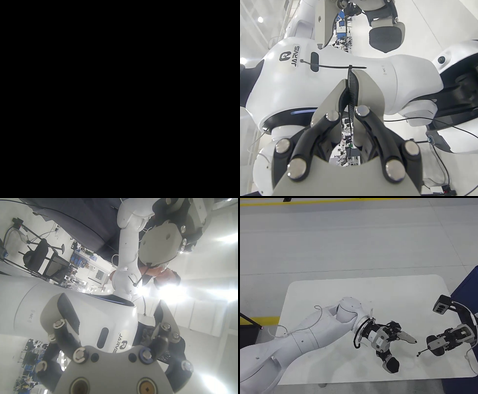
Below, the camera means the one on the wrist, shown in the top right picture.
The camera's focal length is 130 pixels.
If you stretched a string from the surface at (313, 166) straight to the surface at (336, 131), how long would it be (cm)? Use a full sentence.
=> The vector from the surface at (313, 166) to the surface at (336, 131) has a length of 2.5 cm.
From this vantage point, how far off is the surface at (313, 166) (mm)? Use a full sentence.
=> Looking through the camera, the surface at (313, 166) is about 65 mm away.
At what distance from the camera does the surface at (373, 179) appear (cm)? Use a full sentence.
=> The surface at (373, 179) sits 6.2 cm from the camera.
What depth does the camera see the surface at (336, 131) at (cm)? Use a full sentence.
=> In this image, the depth of the surface at (336, 131) is roughly 8.5 cm.
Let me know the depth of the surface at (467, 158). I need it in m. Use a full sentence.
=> Relative to the camera, the surface at (467, 158) sits at a depth of 1.053 m.
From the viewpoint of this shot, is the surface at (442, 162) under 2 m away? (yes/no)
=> yes
